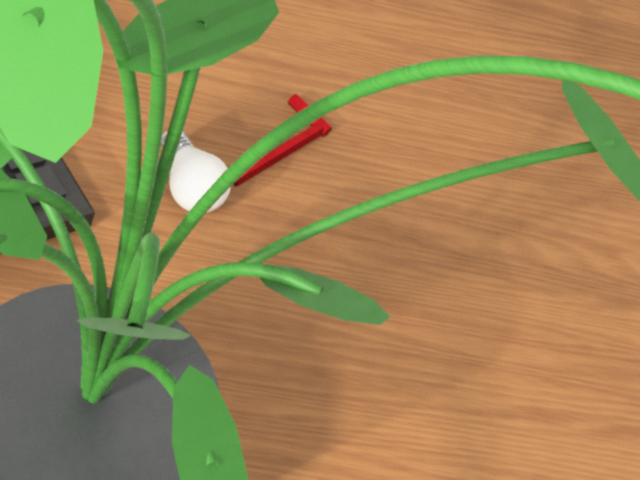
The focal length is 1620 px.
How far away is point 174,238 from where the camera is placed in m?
0.463

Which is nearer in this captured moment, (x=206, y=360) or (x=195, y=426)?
(x=195, y=426)

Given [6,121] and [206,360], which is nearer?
[6,121]

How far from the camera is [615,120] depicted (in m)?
0.822

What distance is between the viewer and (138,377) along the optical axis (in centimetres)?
55.1

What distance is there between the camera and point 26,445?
523 millimetres

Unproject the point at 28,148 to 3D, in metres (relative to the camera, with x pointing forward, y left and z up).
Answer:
(0.300, 0.054, 0.017)

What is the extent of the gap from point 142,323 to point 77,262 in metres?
0.140

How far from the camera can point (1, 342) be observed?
1.783ft

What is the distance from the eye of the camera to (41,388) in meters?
0.537

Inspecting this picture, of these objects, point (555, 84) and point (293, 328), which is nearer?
point (293, 328)

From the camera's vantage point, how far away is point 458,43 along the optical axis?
2.701ft

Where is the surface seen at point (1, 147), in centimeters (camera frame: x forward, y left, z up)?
(51.4, 10.1, 2.9)

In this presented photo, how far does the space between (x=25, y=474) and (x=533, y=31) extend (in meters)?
0.429

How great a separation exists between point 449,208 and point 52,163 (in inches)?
7.35

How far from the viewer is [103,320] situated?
38.6 centimetres

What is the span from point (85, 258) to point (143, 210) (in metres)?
0.228
